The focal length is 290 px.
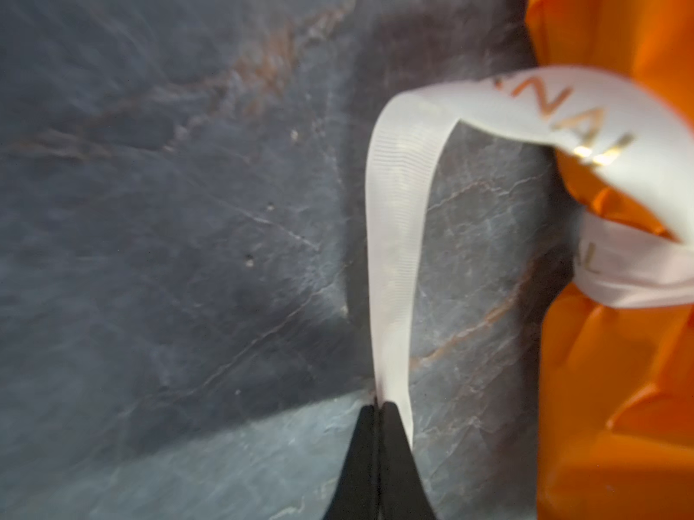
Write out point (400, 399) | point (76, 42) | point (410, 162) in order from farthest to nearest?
point (400, 399), point (410, 162), point (76, 42)

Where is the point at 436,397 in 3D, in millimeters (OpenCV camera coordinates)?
(38, 54, 120)

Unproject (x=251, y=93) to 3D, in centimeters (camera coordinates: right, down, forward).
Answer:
(-2.3, -3.7, 7.2)

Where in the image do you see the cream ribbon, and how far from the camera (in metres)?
(395,252), 0.094 metres

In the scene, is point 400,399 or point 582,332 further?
point 400,399

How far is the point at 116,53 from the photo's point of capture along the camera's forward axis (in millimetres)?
64

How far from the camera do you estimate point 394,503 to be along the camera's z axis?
0.06 metres

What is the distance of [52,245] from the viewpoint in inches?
2.83

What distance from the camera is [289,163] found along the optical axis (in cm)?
7.9

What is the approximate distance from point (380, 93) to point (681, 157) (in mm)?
67

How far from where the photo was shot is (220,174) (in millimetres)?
76

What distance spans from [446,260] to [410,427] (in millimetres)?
68

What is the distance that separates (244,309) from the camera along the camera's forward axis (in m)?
0.09

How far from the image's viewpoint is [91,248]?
7.4 cm

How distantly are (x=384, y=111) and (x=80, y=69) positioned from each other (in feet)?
0.22

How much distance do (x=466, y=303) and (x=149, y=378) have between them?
0.10 metres

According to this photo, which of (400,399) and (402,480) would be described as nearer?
(402,480)

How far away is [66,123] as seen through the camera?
0.216 ft
